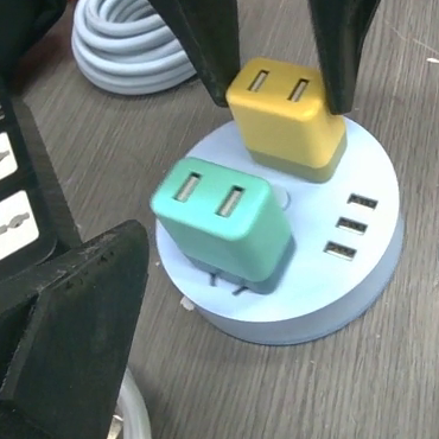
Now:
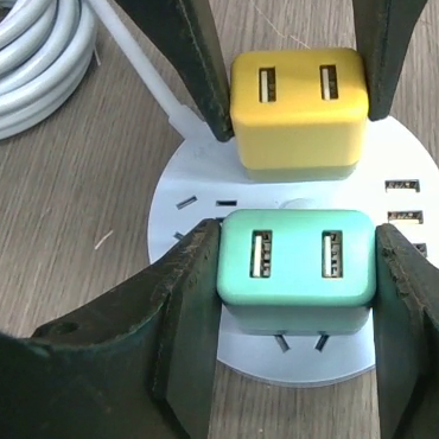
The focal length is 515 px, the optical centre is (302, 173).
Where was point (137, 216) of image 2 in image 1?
hidden
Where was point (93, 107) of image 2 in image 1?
hidden
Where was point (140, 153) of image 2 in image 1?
hidden
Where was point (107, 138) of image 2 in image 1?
hidden
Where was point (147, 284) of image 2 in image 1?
on the gripper
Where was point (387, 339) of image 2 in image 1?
on the gripper
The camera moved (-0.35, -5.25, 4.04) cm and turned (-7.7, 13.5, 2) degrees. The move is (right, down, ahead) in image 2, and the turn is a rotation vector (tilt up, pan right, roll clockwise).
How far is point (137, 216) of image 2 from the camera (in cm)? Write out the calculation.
Same point in image 1: hidden, so can't triangulate
Estimated depth ≈ 21.4 cm
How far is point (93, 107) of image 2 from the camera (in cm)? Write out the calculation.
Same point in image 1: hidden, so can't triangulate
Estimated depth ≈ 23.8 cm
